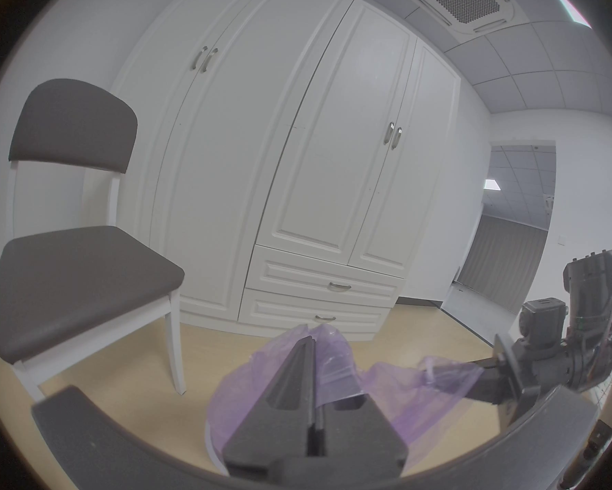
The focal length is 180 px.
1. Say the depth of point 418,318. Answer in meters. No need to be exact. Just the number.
1.49
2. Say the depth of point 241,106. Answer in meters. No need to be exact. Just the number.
0.49
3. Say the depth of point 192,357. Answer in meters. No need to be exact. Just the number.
0.53
